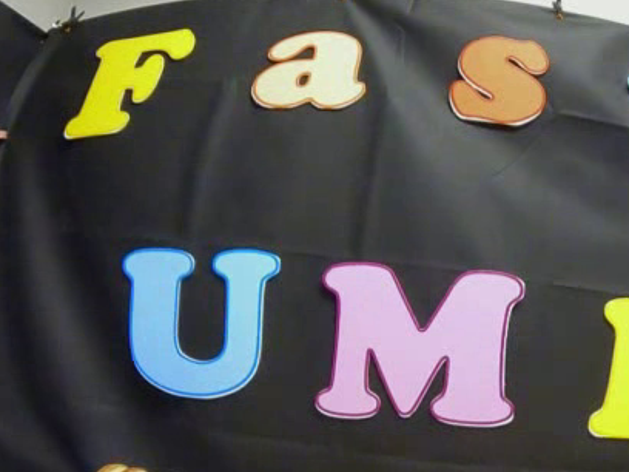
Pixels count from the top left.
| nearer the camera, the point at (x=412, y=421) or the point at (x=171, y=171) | The point at (x=412, y=421) |
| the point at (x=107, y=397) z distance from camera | 88 cm |
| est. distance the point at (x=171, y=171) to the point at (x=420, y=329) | 61 cm |
